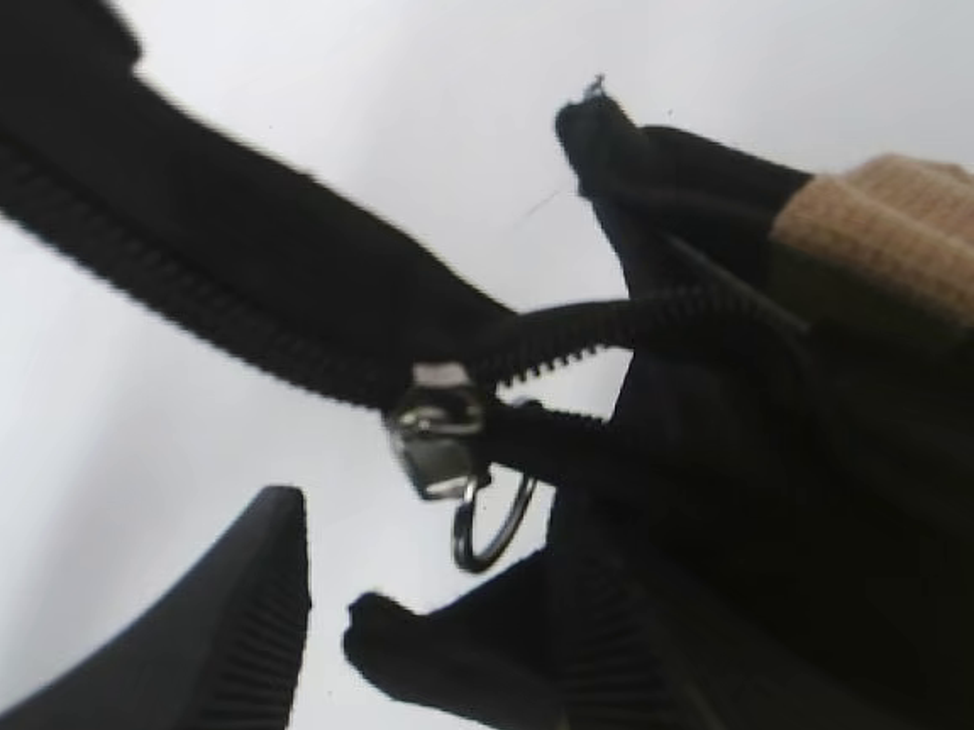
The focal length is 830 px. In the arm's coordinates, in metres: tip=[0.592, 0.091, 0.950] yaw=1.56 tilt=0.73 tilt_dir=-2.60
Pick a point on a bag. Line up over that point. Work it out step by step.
Bag: pixel (734, 622)
Spot straight below the gripper: (645, 532)
Gap right in the image ≈ 0.043 m
Gap up in the image ≈ -0.006 m
Image right, in the arm's axes = (cos(yaw), sin(yaw)) = (cos(1.56), sin(1.56)) = (0.011, 1.000)
Image up, in the arm's axes = (-sin(yaw), cos(yaw)) = (-1.000, 0.011)
Move = gap right × image right + gap up × image up = 0.043 × (0.011, 1.000) + (-0.006) × (-1.000, 0.011) = (0.006, 0.043) m
Target = tip + move = (0.592, 0.091) + (0.006, 0.043) = (0.598, 0.134) m
Distance to move = √(0.006² + 0.043²) = 0.043 m
Lined up before the move (within 0.02 m)? 0.043 ≥ 0.02, so no
